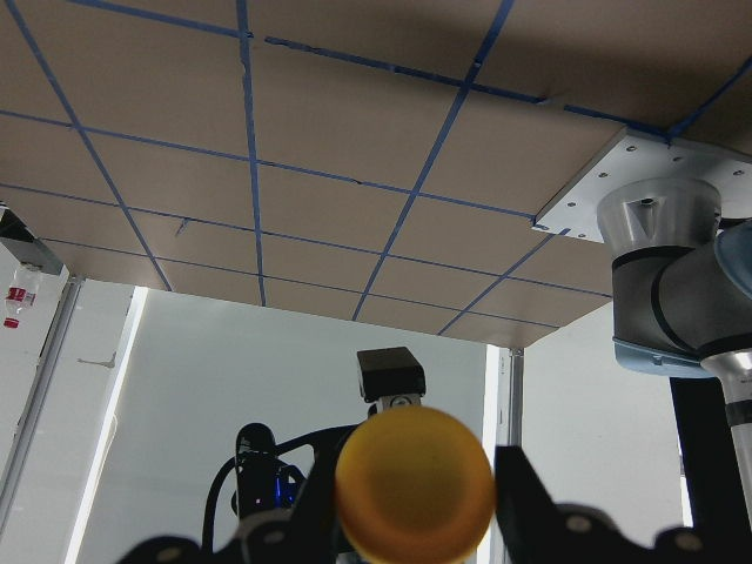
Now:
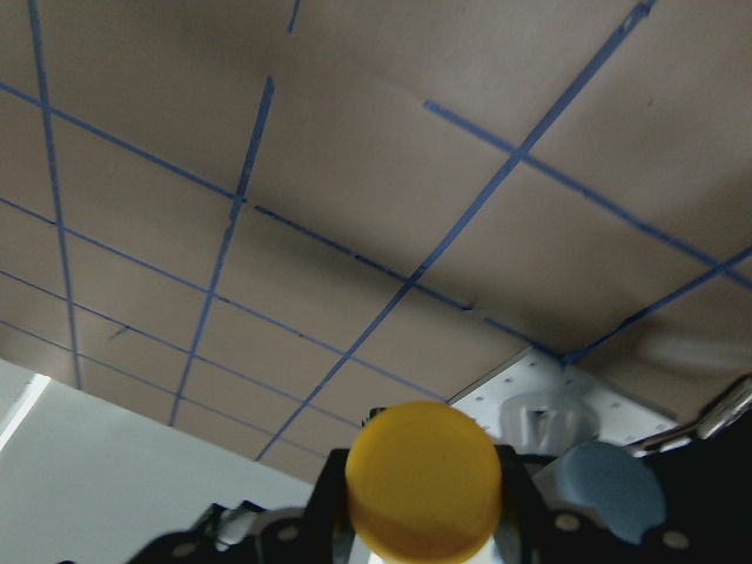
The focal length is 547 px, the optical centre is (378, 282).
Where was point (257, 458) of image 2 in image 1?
[353, 318]
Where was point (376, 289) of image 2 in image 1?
[429, 104]
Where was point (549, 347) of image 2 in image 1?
[649, 121]
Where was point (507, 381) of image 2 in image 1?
[601, 176]
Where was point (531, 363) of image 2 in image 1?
[629, 147]
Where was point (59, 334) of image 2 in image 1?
[130, 242]
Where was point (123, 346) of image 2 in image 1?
[192, 239]
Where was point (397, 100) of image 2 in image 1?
out of view
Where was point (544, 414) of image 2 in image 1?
[652, 202]
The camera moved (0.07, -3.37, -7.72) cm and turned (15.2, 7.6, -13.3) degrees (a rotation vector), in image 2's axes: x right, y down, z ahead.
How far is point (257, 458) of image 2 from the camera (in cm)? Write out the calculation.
In image 1: (353, 318)
Lens distortion: small
Corrected for the turn = (353, 318) rotated by (-15.2, -7.6, 13.3) degrees = (250, 454)
Shift in x = 250 − 257 = -7 px, too small to triangulate
Depth by eye ≈ 142.5 cm
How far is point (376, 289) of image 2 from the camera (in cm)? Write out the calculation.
In image 1: (429, 104)
Lens distortion: small
Corrected for the turn = (429, 104) rotated by (-15.2, -7.6, 13.3) degrees = (377, 262)
Shift in y = 262 − 289 = -27 px
Pixels from centre = 262 − 282 = -20 px
Depth = (focal length × move down − pixels from centre × move ahead) ÷ shift = (547 × (-3.37) − (-20) × (-7.72)) ÷ (-27) = (-1843.39 − 154.4) ÷ (-27) = -1997.79 ÷ (-27) = 74.0 cm
